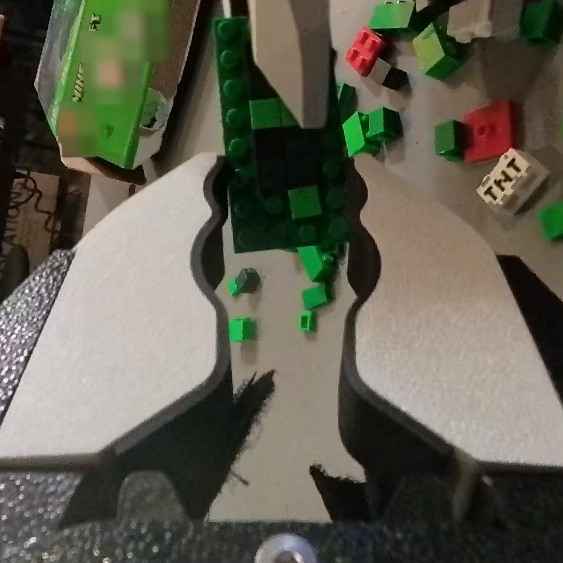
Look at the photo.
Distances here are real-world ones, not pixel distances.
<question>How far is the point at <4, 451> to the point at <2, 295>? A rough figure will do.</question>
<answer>approx 301 cm</answer>
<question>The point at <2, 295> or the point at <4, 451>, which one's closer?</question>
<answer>Closer: the point at <4, 451></answer>
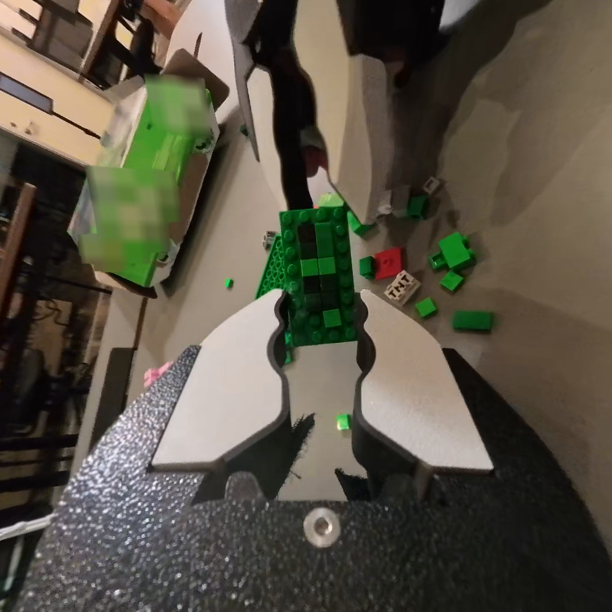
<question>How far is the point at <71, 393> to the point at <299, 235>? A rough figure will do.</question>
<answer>approx 348 cm</answer>
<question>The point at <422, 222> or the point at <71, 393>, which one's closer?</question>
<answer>Closer: the point at <422, 222></answer>
